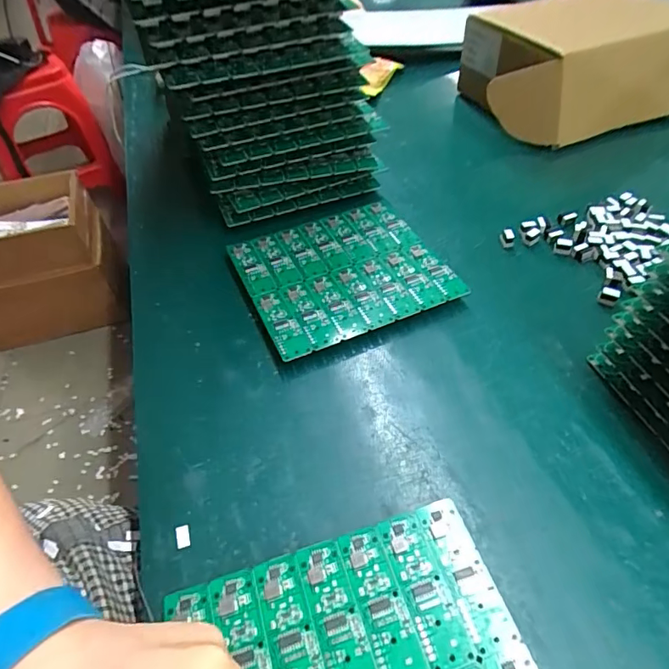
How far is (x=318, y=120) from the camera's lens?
16.22 inches

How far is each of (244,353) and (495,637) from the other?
0.219 metres

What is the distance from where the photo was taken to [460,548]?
0.786ft

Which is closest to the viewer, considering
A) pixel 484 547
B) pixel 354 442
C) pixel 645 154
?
pixel 484 547

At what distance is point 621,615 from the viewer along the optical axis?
22.7 centimetres

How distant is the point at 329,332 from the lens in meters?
0.340

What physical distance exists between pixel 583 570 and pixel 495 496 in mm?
52

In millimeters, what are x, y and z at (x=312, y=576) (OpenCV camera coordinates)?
(-11, 117, 233)

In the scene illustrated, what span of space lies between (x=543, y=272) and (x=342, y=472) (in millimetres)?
240

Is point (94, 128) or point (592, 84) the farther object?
point (94, 128)

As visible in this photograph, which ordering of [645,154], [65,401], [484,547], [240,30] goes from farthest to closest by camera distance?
1. [65,401]
2. [645,154]
3. [240,30]
4. [484,547]

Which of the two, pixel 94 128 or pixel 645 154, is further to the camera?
pixel 94 128

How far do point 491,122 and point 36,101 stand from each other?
133.8cm

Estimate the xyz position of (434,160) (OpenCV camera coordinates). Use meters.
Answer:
(0.110, -0.191, 0.529)

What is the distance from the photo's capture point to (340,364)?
0.336 metres

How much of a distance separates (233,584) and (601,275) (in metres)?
0.343

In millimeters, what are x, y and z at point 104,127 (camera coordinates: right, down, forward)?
(-648, -583, 1356)

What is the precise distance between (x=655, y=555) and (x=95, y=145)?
1.636 meters

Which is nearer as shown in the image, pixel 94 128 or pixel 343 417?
pixel 343 417

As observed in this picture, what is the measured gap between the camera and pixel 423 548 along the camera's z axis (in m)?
0.240

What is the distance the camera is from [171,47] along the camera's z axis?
334 mm

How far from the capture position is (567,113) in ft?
1.622

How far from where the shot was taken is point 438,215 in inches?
17.59
